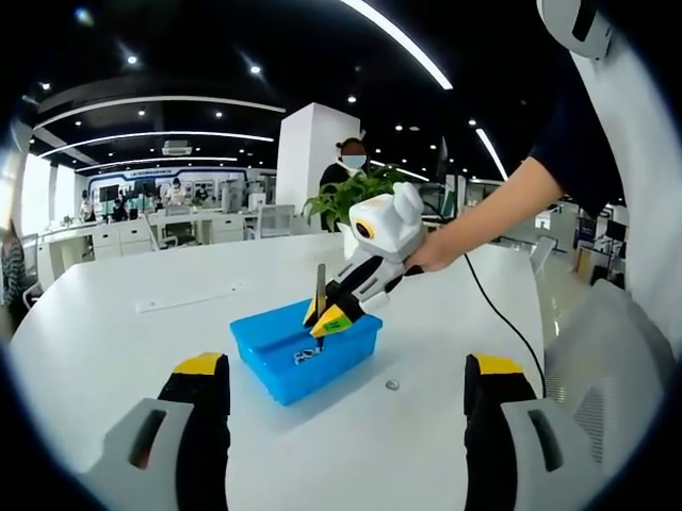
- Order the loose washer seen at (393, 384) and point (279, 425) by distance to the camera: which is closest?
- point (279, 425)
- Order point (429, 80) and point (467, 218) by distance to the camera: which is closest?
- point (467, 218)
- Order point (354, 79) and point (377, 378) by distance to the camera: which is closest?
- point (377, 378)
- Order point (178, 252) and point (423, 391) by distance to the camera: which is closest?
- point (423, 391)
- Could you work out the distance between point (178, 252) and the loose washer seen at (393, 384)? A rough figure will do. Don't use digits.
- nine hundred fifteen millimetres
